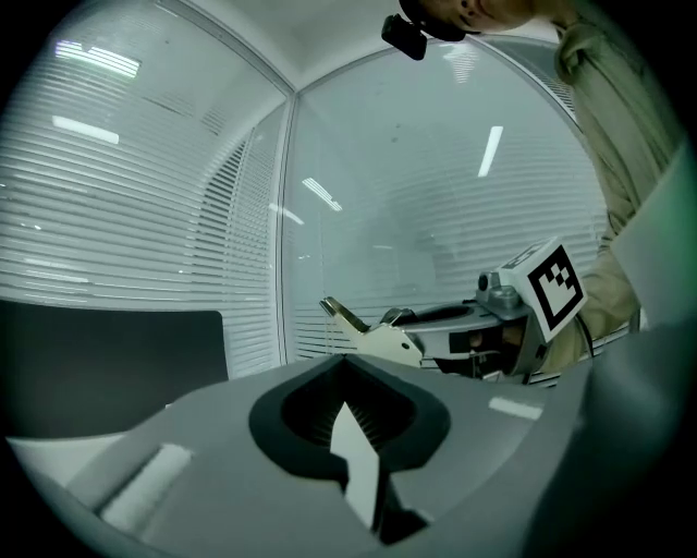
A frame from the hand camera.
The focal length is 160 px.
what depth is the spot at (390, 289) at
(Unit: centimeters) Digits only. 43.0
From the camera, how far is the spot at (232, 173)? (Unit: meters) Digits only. 0.431
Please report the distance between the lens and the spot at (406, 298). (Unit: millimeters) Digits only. 410
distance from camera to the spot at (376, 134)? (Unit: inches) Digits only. 18.9
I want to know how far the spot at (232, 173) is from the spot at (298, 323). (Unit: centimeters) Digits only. 57.1
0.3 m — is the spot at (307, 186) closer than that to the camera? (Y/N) N
